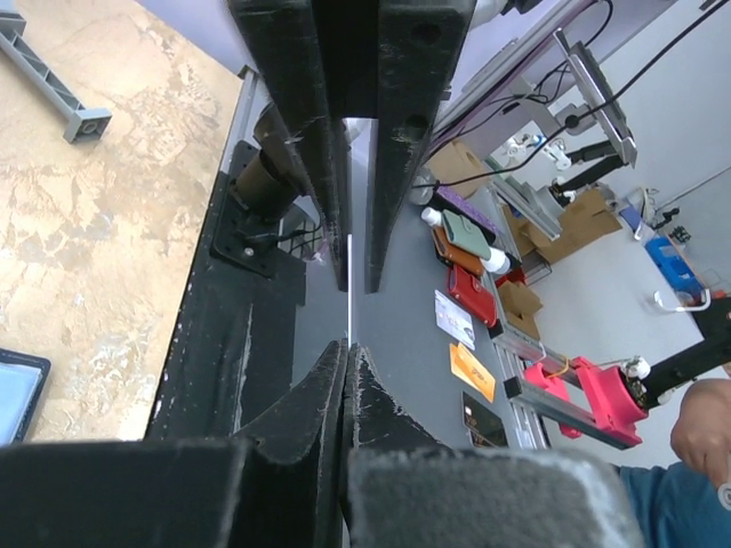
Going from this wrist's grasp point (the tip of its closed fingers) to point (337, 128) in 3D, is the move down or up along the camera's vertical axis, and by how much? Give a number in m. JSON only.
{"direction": "up", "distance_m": 0.079}

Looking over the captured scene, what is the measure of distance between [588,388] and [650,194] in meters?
2.32

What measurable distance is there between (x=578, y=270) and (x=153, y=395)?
9.464ft

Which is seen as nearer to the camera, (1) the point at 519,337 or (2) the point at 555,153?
(1) the point at 519,337

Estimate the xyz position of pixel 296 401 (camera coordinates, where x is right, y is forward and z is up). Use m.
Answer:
(-0.016, 0.093, -0.026)

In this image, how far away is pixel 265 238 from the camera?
1.584ft

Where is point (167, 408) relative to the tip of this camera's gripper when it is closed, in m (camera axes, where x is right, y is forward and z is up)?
(-0.142, 0.174, -0.071)

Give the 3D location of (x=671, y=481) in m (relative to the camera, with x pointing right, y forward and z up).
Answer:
(0.575, 0.849, -0.393)

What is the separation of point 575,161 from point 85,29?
1.30 meters

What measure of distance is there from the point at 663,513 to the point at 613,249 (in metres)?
2.20

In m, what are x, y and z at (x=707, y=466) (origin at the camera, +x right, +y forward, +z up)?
(0.547, 0.719, -0.308)

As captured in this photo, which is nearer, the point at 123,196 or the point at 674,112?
the point at 123,196

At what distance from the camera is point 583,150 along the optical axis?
1.36 meters

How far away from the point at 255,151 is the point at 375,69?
0.45 metres

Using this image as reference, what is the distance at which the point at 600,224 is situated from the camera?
2724 mm

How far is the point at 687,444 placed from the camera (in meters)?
0.73

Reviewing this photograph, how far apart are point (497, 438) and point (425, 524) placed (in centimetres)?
62.7

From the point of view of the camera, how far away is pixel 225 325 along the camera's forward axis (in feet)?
1.30

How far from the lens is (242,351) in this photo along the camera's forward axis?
15.50 inches

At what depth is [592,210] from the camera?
2.70m

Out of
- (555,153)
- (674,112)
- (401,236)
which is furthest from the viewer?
(674,112)

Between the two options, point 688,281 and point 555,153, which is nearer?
point 555,153

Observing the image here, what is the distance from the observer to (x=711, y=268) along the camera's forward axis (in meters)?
2.42

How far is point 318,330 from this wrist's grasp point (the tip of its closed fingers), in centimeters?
33.1

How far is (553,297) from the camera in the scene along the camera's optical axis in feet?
9.35

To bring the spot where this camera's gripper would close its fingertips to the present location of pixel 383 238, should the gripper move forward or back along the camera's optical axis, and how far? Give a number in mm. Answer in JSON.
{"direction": "forward", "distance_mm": 26}

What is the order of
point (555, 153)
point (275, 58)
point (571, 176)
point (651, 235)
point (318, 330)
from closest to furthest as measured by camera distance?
point (275, 58) < point (318, 330) < point (555, 153) < point (571, 176) < point (651, 235)
